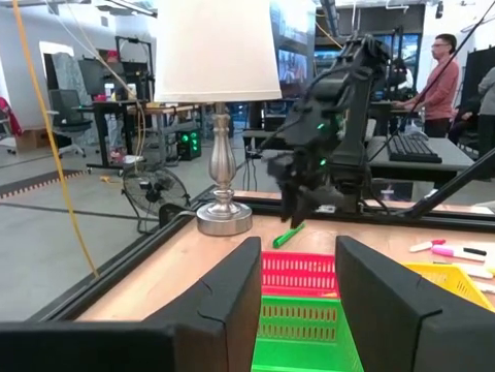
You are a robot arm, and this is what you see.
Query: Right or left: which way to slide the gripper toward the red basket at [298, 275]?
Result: right
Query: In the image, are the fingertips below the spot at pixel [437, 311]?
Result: No
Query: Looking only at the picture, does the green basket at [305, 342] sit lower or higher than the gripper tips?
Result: Lower
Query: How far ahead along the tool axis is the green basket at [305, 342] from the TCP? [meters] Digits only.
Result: 0.226
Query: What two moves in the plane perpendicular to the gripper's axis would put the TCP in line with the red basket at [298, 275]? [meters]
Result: 0.044 right, then 0.257 down
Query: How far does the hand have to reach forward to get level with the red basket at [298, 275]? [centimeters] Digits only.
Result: 36.0
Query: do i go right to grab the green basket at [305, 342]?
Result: Yes
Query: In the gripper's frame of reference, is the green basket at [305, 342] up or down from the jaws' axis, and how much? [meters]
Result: 0.262 down
